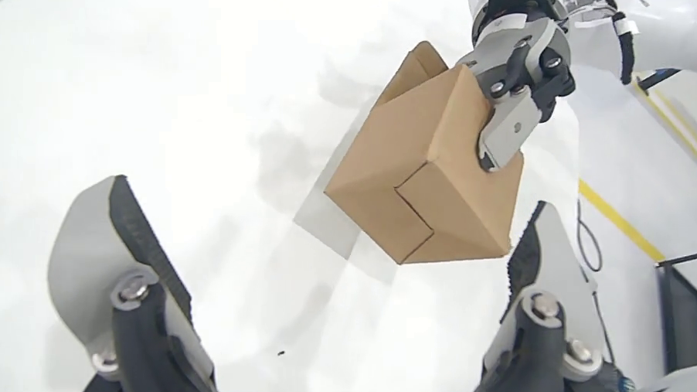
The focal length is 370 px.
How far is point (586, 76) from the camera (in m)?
2.43
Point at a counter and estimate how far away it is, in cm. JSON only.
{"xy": [107, 81], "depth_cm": 24.9}
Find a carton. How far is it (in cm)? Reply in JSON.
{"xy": [408, 173], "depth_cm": 18.2}
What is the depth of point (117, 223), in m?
0.08
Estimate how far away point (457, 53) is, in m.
0.51
